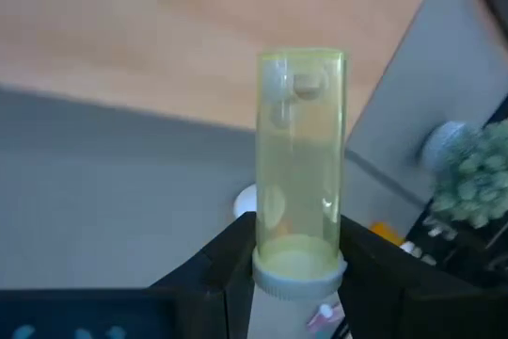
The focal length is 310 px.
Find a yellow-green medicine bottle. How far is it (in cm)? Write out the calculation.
Position in the image: (296, 257)
Endpoints: (298, 298), (300, 49)
Size in pixels = sqrt((300 - 298)**2 + (298 - 49)**2) = 249 px
Physical size ~ 6.0 cm
Depth = focal length * physical size / size in pixels = 310 * 6.0 / 249 = 7.5 cm
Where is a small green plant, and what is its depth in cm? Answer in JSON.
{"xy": [491, 173], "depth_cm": 38.3}
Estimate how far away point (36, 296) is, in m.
0.035
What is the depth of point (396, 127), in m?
0.402
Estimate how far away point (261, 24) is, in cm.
17.4
